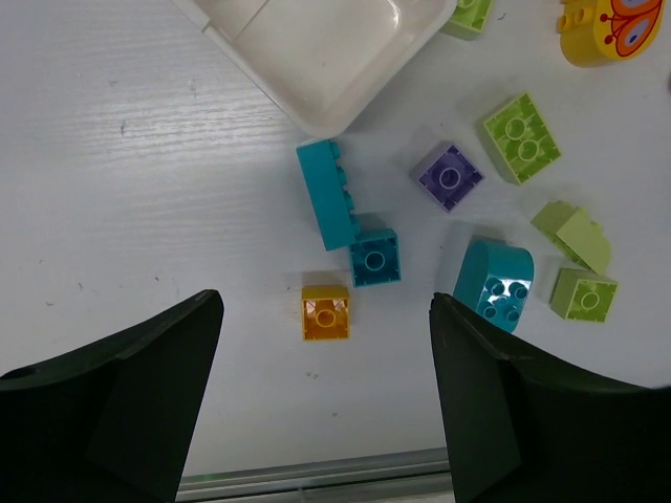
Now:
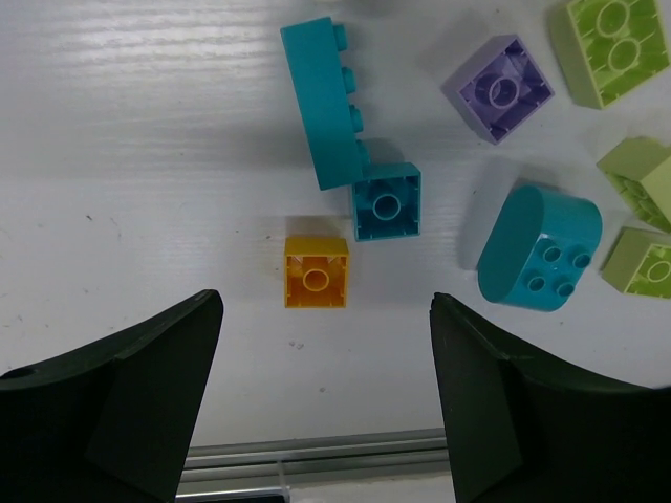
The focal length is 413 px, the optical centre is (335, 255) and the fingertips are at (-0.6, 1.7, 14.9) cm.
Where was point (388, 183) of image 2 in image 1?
[376, 244]
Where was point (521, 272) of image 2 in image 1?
[478, 304]
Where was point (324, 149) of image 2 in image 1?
[327, 222]
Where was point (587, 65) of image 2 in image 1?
[504, 158]
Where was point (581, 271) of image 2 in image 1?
[523, 301]
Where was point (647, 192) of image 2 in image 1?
[563, 240]
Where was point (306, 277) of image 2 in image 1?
[318, 316]
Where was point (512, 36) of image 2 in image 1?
[450, 142]
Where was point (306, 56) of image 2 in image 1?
[313, 164]
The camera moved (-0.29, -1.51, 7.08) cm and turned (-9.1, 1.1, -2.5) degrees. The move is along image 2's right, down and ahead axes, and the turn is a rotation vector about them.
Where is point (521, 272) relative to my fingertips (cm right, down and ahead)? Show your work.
In image 1: (478, 304)
Lens distortion: small
Corrected for the turn = (478, 304) rotated by (9.1, -1.1, 2.5) degrees = (467, 244)
Shift in x = 467 - 521 = -54 px
Pixels from centre = 467 - 335 = 132 px
Depth = (focal length · move right - pixels from centre · move ahead) / shift = (413 · (-0.29) - 132 · 7.08) / (-54) = (-119.77 - 934.56) / (-54) = -1054.33 / (-54) = 19.5 cm
Right of the camera = (x - centre x) · depth / focal length = (521 - 335) · 19.5 / 413 = 8.8 cm
Down from the camera = (y - centre y) · depth / focal length = (272 - 255) · 19.5 / 413 = 0.8 cm
From the fingertips = (right, down, depth) - fingertips = (8.8, 0.8, 19.5) - (-0.6, 1.7, 14.9) = (9.4, -0.9, 4.6) cm
Is that point where the fingertips would close? no
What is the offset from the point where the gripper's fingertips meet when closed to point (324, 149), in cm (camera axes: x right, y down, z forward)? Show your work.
In image 1: (327, 222)
Lens distortion: small
Corrected for the turn = (327, 222) rotated by (9.1, -1.1, 2.5) degrees = (322, 154)
Shift in y = 154 - 149 = 5 px, too small to triangulate
Depth by eye ≈ 16.8 cm
Right of the camera = (x - centre x) · depth / focal length = (324 - 335) · 16.8 / 413 = -0.4 cm
Down from the camera = (y - centre y) · depth / focal length = (149 - 255) · 16.8 / 413 = -4.3 cm
From the fingertips = (right, down, depth) - fingertips = (-0.4, -4.3, 16.8) - (-0.6, 1.7, 14.9) = (0.2, -6.0, 1.9) cm
Is that point where the fingertips would close? no
